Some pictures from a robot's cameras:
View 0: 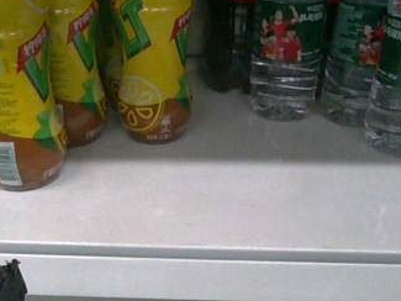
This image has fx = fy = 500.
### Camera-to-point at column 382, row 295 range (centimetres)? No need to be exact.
The camera is 32 centimeters from the point at column 382, row 295.

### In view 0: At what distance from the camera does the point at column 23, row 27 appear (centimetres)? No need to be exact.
The camera is 32 centimeters from the point at column 23, row 27.

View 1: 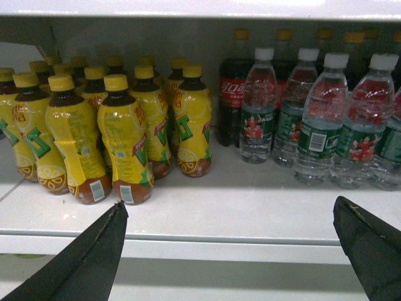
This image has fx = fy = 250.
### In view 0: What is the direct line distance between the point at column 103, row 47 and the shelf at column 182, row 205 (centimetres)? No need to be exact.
I get 16 centimeters.

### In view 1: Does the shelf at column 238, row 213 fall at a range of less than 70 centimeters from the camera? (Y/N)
Y

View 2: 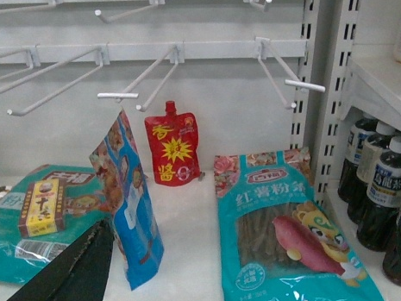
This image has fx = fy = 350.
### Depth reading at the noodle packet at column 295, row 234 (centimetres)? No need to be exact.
Roughly 50 centimeters.

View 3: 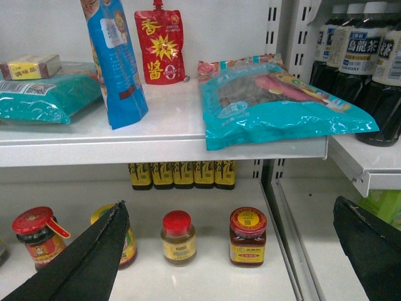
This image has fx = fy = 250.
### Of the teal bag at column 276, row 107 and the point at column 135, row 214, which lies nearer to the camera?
I'd say the teal bag at column 276, row 107.

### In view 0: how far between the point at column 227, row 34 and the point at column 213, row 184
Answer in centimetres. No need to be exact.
approx 19 centimeters

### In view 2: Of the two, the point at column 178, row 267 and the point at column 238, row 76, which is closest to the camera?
the point at column 178, row 267

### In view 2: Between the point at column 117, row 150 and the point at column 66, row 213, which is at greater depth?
The more distant is the point at column 66, row 213.

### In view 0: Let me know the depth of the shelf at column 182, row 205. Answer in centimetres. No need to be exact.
About 36 centimeters.

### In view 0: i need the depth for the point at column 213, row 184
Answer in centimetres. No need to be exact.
About 39 centimeters from the camera.

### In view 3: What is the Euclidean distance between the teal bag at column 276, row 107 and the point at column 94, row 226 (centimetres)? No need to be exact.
Around 28 centimeters.

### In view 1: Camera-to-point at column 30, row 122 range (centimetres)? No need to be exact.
Around 37 centimeters.

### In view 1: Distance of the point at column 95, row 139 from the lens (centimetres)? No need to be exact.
The point at column 95, row 139 sits about 38 centimeters away.

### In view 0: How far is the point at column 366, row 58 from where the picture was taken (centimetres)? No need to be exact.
Approximately 45 centimeters.

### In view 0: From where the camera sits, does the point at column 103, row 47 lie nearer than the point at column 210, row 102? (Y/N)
Y

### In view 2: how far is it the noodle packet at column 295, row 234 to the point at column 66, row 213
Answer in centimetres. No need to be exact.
35 centimeters or so.

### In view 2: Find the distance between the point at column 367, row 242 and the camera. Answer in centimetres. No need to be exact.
I'd say 60 centimeters.

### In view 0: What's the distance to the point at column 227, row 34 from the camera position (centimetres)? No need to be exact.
Approximately 52 centimeters.

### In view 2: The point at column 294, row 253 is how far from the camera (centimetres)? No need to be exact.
Somewhere near 47 centimeters.

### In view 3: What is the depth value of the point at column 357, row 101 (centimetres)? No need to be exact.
Roughly 45 centimeters.

